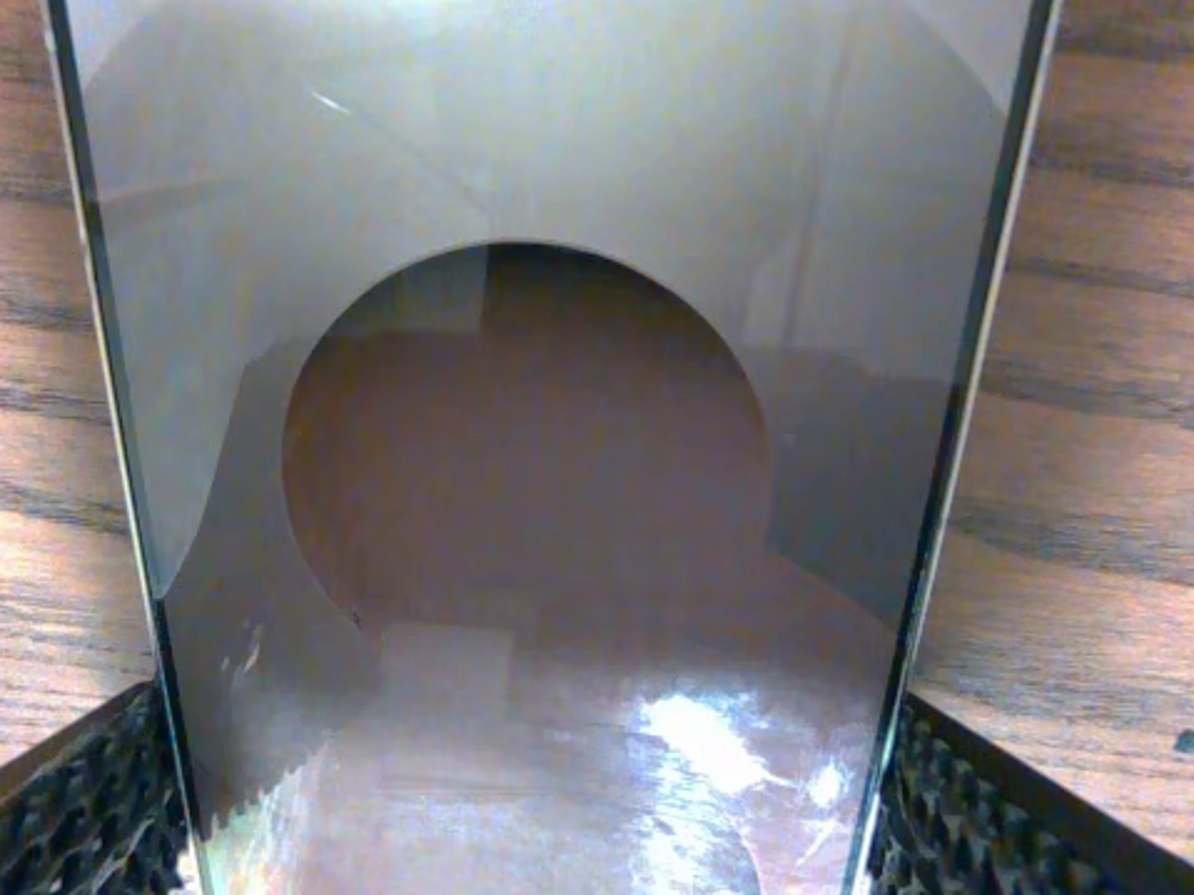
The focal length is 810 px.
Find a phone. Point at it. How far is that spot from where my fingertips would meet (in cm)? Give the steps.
Where the fingertips would meet: pixel (539, 734), depth: about 9.5 cm
Phone: pixel (549, 258), depth: about 6.8 cm
Forward = object depth - fingertip depth = 6.8 - 9.5 = -2.7 cm
Right of the fingertips: about 0.1 cm
Down from the fingertips: about -5.0 cm
Distance = sqrt(forward^2 + right^2 + down^2) = sqrt((-2.7)^2 + 0.1^2 + (-5.0)^2) = 5.7 cm
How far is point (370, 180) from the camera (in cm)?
6.6
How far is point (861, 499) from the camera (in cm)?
7.5
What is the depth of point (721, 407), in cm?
7.2
